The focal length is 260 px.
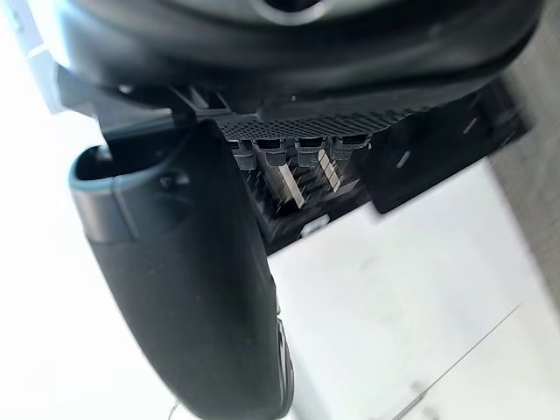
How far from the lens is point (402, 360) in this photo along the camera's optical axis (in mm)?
563

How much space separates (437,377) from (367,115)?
719mm

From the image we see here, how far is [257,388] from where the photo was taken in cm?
7.3

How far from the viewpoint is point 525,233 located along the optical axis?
2.442 feet

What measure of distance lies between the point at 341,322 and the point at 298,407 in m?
0.165

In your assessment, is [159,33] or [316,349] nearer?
[159,33]

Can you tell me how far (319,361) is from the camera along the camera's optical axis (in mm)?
500

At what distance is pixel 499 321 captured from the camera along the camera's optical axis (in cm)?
67.1

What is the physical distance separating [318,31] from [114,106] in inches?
1.50

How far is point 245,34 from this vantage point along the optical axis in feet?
0.133

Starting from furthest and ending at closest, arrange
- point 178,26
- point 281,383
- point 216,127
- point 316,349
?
point 316,349 → point 281,383 → point 216,127 → point 178,26

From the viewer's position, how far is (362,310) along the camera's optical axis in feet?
1.803

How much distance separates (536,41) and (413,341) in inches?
27.47

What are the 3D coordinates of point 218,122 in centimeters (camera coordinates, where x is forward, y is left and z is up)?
(7.4, 1.9, 2.5)

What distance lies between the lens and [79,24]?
0.132 ft

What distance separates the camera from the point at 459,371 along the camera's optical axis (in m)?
0.608

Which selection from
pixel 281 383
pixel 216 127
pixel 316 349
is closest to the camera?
pixel 216 127

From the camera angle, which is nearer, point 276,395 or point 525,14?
point 525,14

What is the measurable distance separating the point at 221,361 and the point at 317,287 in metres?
0.480

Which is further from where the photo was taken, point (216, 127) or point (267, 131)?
point (267, 131)

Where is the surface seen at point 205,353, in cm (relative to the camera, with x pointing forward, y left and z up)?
(6.1, 1.8, -3.2)

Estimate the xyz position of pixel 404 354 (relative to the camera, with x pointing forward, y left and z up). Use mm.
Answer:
(567, -257, -302)

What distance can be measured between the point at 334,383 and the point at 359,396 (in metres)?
0.062
